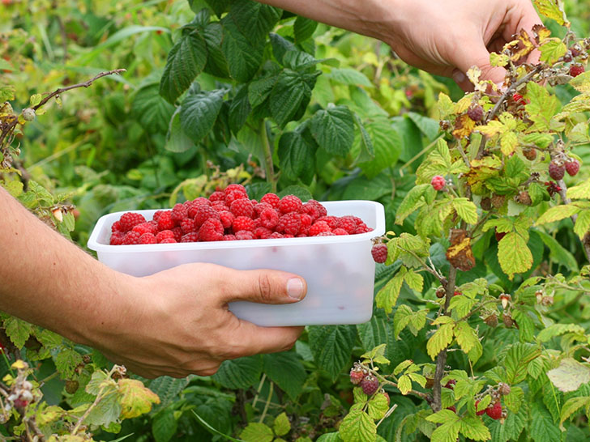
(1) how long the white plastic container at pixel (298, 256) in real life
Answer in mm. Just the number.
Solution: 193
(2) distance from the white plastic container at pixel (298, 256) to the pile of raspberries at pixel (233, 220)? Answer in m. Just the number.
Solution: 0.054
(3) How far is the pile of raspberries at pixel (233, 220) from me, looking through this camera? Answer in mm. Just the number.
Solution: 843
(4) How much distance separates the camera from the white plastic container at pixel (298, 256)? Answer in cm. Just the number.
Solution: 82.6
